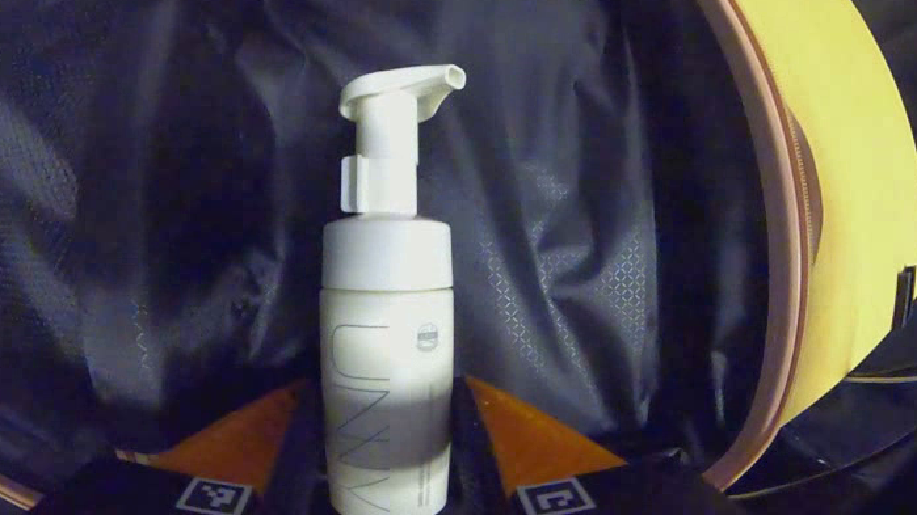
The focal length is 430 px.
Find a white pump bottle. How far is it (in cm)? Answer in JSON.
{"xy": [387, 334], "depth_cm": 10.1}
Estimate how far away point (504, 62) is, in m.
0.180
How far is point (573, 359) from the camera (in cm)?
17.1
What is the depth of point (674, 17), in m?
0.152
